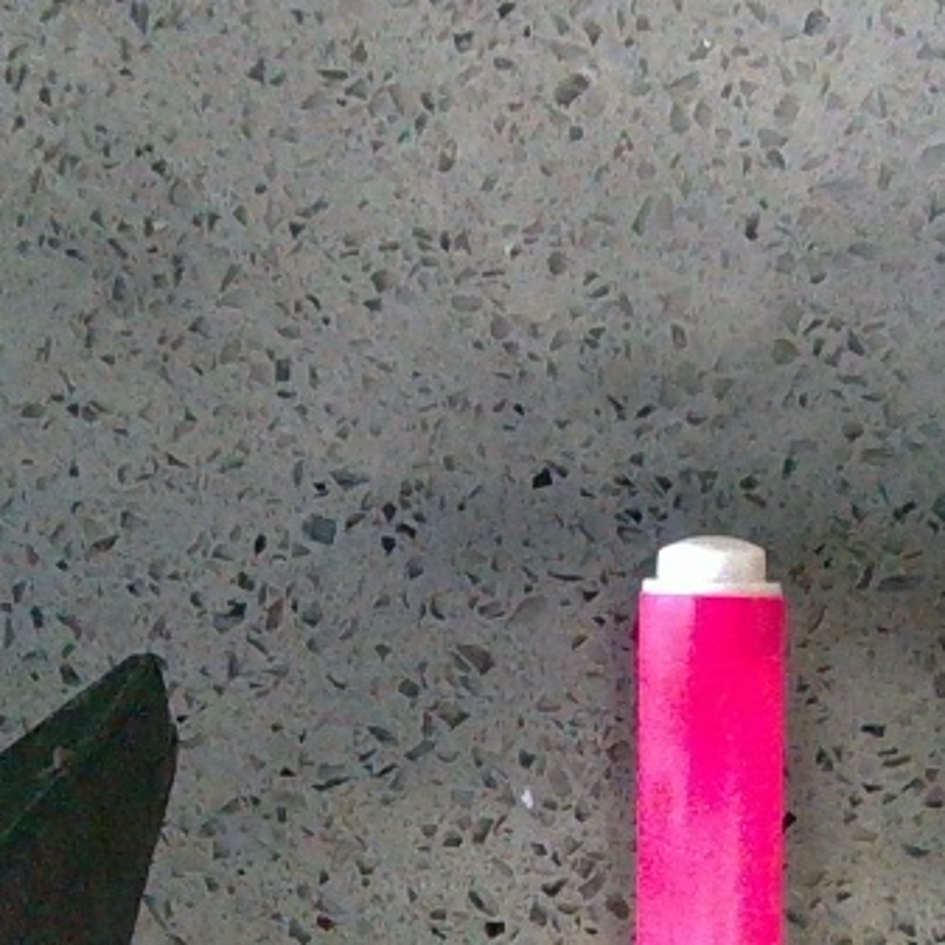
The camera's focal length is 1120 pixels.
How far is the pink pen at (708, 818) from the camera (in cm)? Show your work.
True span ≈ 1.5 cm
Endpoints: (633, 818), (782, 819)
Apparent span = sqrt((782 - 633)^2 + (819 - 818)^2) = 149 px
Distance = focal length * true span / apparent span = 1120 * 1.5 / 149 = 11.3 cm
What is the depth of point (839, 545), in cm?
12.2
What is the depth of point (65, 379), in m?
0.13
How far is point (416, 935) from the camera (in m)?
0.12
